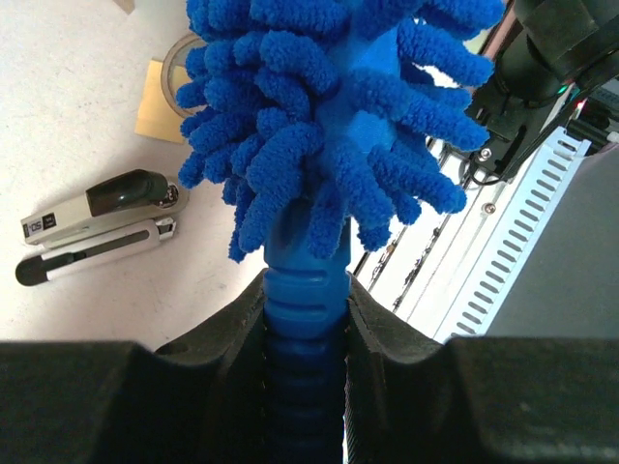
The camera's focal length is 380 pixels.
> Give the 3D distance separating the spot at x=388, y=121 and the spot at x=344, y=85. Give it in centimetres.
~1.5 centimetres
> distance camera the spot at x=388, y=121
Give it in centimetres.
~10.1 centimetres
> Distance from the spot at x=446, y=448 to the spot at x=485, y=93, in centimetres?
~37.8 centimetres
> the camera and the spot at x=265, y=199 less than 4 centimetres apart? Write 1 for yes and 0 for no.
0
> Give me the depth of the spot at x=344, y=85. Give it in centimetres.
~9.7 centimetres
